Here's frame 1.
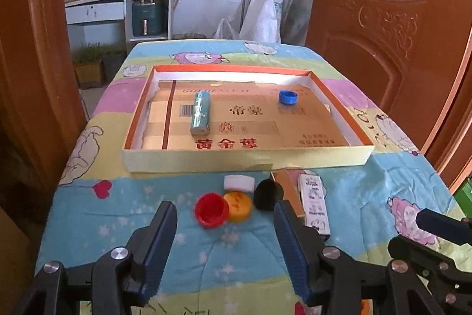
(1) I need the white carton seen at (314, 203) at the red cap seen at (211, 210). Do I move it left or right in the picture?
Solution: Left.
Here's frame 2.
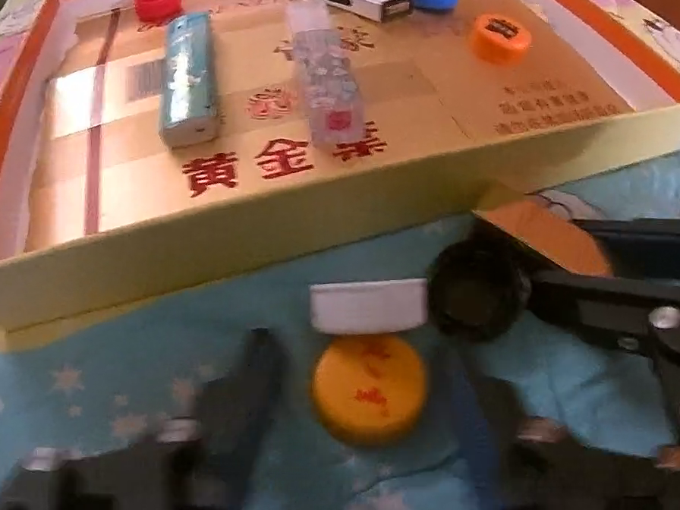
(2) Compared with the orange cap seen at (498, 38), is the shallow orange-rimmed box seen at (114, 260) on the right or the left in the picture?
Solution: Left.
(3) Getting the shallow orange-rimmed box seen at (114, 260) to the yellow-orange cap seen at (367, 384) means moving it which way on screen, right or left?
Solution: Right.
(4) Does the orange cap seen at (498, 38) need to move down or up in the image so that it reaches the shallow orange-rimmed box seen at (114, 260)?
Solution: Down.
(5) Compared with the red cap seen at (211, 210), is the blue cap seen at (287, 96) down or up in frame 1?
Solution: Up.
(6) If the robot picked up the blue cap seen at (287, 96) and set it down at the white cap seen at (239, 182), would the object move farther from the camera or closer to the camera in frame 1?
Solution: Closer.
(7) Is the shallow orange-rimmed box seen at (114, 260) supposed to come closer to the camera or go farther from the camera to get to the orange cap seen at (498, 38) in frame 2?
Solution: Farther.
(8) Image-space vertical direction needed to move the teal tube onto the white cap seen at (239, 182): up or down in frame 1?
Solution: Down.
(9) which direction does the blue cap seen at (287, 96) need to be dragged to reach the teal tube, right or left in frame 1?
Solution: Left.
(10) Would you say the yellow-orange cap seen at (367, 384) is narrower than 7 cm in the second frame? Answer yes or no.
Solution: Yes.
